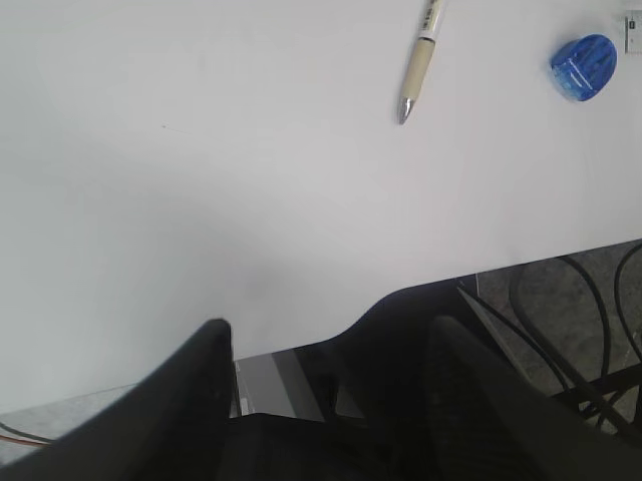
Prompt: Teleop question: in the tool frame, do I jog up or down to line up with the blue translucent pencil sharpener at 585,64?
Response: up

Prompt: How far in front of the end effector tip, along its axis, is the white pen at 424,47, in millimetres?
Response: 234 millimetres

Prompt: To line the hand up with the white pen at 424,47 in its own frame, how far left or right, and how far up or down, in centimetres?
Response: right: 6.2 centimetres; up: 6.5 centimetres

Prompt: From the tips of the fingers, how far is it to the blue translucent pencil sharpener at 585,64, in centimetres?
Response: 31.0 centimetres

